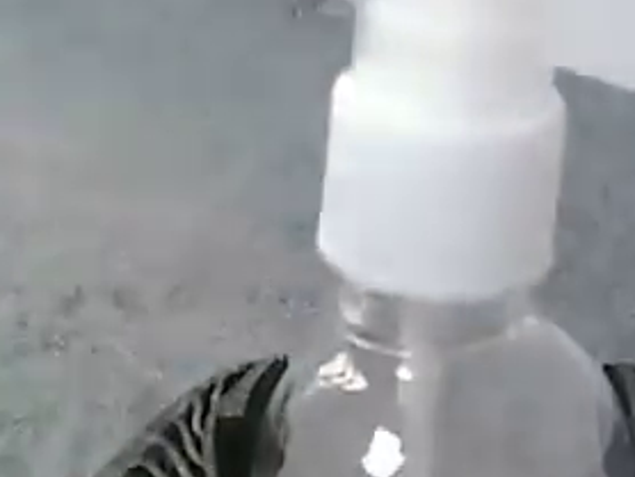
Question: Depth estimate for the surface at (368, 181), please.
Answer: 9.7 cm

Question: Along the viewing direction, how far away is the surface at (489, 249)?
Answer: 9.6 cm

Question: what is distance of the surface at (419, 147) to the camera
Answer: 9.3 cm

Question: What's the depth of the surface at (400, 475) in this frame?
Answer: 10.8 cm

Question: Work out how far the surface at (405, 160) is from the camera's viewpoint.
Answer: 9.4 cm

Question: dist the surface at (419, 147) to the surface at (400, 475)?
Answer: 3.6 cm

Question: i need the depth for the surface at (478, 240)
Answer: 9.5 cm

